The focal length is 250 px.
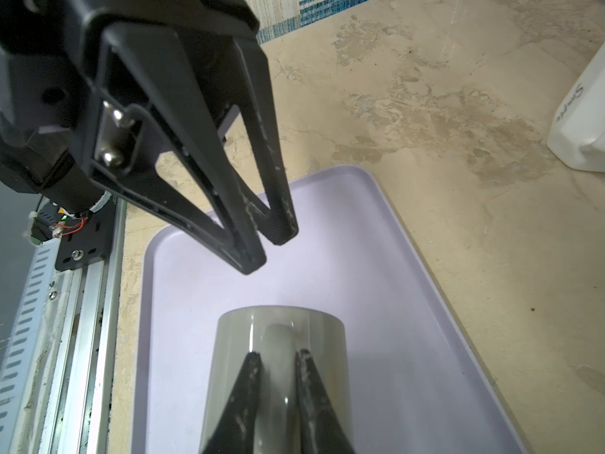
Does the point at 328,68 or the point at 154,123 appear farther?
the point at 328,68

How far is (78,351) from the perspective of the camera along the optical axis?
251 mm

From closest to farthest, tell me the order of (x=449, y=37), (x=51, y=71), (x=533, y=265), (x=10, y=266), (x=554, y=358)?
1. (x=51, y=71)
2. (x=554, y=358)
3. (x=533, y=265)
4. (x=10, y=266)
5. (x=449, y=37)

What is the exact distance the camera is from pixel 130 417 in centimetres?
21.4

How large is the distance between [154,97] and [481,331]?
261 mm

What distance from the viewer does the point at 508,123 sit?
1.024ft

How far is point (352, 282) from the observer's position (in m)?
0.246

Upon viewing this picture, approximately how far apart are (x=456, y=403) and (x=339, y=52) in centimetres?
45.7

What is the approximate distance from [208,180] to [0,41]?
5.8 cm

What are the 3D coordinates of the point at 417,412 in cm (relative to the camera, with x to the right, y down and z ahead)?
(8.2, 12.5, 19.6)

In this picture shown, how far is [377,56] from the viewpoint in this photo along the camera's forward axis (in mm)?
410

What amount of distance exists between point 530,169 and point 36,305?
22.46 inches

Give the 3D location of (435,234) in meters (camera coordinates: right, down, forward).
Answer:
(0.126, 0.007, 0.261)

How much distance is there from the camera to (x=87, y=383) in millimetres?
234

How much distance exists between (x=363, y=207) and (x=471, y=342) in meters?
0.141

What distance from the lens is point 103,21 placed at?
2.34 inches

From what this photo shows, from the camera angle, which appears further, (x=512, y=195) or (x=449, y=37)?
(x=449, y=37)

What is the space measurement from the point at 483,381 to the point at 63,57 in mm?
280

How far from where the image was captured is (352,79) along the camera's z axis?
39.3 cm

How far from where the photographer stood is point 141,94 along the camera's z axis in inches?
2.86

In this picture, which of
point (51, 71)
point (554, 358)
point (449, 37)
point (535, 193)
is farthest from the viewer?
point (449, 37)

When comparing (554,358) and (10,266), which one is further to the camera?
(10,266)

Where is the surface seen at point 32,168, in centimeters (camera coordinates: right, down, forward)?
(-29.0, -5.8, 24.5)
